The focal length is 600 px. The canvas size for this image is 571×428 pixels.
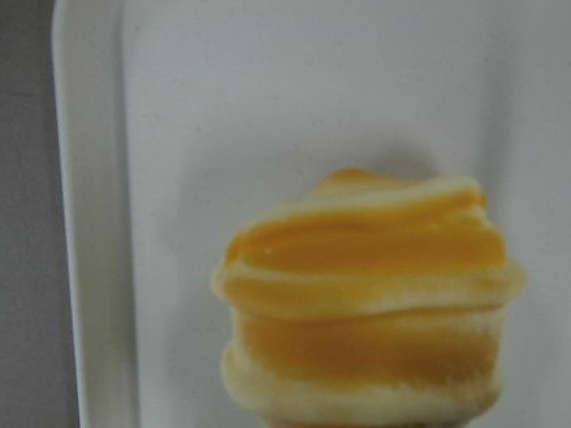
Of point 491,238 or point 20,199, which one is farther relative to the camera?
point 20,199

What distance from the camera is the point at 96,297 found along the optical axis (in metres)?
0.159

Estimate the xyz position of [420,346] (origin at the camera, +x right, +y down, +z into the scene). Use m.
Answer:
(0.026, 0.025, 0.114)

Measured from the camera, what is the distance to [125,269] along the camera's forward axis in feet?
0.513

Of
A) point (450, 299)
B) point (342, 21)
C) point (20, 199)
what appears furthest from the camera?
point (20, 199)

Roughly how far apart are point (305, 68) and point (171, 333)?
2.97 inches

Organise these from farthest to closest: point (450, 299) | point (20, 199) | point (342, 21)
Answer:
point (20, 199) → point (342, 21) → point (450, 299)

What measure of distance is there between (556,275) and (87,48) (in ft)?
0.406

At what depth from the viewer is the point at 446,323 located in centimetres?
11.4

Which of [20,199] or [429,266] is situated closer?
[429,266]

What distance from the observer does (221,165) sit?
14.8cm

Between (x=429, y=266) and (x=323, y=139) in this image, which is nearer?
(x=429, y=266)

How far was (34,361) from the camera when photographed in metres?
0.168

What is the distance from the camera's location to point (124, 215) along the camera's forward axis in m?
0.153

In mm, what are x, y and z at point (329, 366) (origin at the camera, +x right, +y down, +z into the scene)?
(8, 29, 114)

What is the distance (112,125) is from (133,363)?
0.062 m

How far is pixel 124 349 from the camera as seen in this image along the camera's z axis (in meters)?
0.161

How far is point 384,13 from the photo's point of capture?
0.137 meters

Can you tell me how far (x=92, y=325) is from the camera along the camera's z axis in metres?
0.160

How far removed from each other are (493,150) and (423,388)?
59 mm

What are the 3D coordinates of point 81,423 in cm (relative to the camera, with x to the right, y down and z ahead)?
(-5.8, 5.9, 16.9)

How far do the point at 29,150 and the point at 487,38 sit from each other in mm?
114

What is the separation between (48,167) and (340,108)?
75mm
